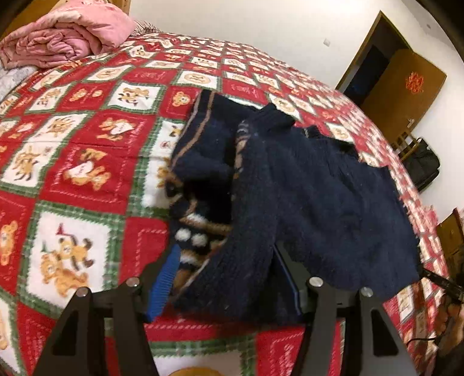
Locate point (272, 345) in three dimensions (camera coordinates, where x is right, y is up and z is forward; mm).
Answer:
(33, -117, 98)

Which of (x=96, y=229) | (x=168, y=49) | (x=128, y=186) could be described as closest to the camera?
(x=96, y=229)

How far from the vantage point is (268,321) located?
10.1 centimetres

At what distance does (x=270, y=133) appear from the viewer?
8.89 inches

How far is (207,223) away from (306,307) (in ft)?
0.301

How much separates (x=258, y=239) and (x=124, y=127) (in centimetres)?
19.5

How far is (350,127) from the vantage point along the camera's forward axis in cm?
50.6

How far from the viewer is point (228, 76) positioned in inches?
14.79

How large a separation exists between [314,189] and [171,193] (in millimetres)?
141

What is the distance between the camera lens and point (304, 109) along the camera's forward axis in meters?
0.433

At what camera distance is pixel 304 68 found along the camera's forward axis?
5.611 feet

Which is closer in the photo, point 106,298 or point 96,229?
point 106,298

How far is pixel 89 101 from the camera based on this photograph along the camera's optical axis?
0.198 meters

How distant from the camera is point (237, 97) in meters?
0.306

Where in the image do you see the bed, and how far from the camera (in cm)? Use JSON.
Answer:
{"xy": [78, 162], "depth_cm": 13.4}

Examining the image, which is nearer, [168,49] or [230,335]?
[230,335]

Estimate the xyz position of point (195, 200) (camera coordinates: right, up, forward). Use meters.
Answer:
(-0.027, -0.009, 0.136)

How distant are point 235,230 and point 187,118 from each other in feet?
0.616

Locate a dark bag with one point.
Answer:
[422,165]
